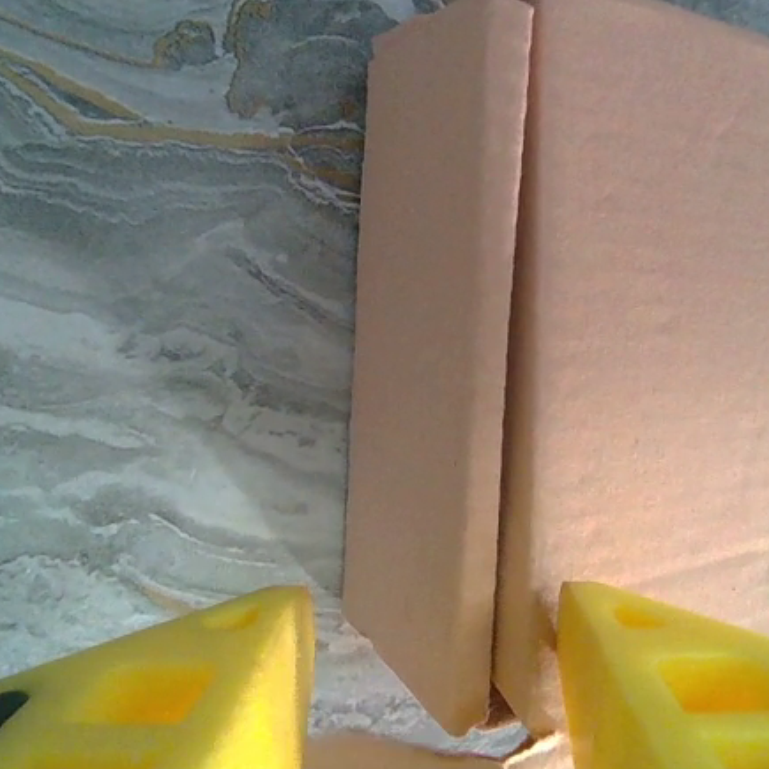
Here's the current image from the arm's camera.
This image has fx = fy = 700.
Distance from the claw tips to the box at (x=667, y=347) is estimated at 0.051 metres.
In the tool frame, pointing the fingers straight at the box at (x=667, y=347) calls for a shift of 0.034 metres right and 0.030 metres up.
